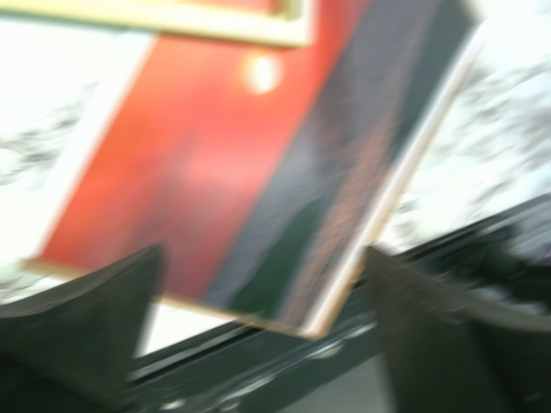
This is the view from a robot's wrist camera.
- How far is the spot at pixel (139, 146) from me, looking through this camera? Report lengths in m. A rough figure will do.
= 0.24
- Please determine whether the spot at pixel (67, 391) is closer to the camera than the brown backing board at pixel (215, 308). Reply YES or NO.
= YES
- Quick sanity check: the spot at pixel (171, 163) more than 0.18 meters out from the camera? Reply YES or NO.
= YES
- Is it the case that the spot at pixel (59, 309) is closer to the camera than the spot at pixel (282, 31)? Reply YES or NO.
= YES
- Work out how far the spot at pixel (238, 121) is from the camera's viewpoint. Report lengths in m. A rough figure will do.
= 0.27
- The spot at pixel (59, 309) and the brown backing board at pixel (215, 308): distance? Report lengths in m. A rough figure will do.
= 0.24
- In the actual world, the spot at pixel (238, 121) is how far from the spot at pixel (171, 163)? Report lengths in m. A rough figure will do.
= 0.06
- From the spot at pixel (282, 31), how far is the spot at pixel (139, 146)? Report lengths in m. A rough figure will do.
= 0.13
